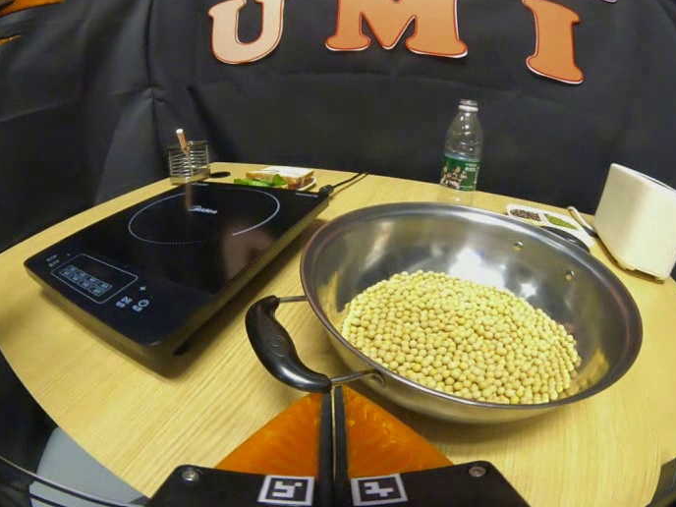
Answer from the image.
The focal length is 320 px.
Is it the black induction cooktop at <180, 262> or the sandwich at <280, 178> that's farther from the camera? Use a full sentence.
Answer: Between the black induction cooktop at <180, 262> and the sandwich at <280, 178>, the one lying at greater depth is the sandwich.
Next, the distance between the sandwich at <280, 178> and the small dish at <541, 216>. No need to be exact. Use a full sentence.
Answer: The estimated distance from the small dish at <541, 216> to the sandwich at <280, 178> is 489mm.
At what distance from the camera does pixel <111, 271> appear? No need to be exact. Use a full sentence.
Answer: Pixel <111, 271> has a depth from the camera of 233mm.
Now determine: the small dish at <541, 216> or pixel <214, 220>, which is farther from the camera? Use a full sentence.
Answer: Between the small dish at <541, 216> and pixel <214, 220>, the greater distance from the camera belongs to the small dish at <541, 216>.
How far off is pixel <557, 265> from whoever took this picture? No need to be exact. Use a full sentence.
Answer: The estimated depth of pixel <557, 265> from the camera is 268mm.
